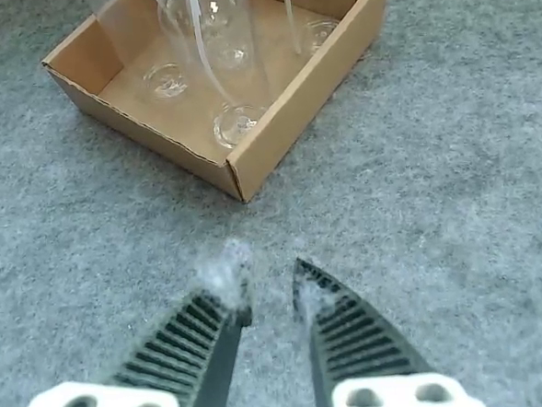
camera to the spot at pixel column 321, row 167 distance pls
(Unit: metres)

0.232

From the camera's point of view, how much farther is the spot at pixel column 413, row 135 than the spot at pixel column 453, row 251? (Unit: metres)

0.033

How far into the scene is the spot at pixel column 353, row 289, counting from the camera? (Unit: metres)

0.197

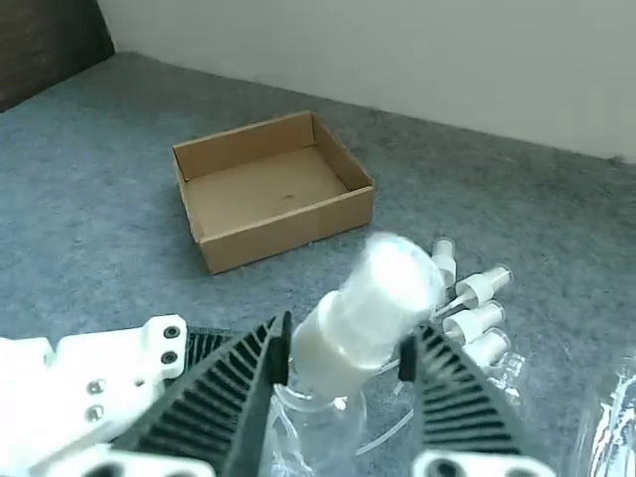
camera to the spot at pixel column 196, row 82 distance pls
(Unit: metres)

0.631

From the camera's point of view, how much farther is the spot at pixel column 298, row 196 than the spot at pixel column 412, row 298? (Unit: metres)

0.338

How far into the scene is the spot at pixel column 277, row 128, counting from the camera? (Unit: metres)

0.471

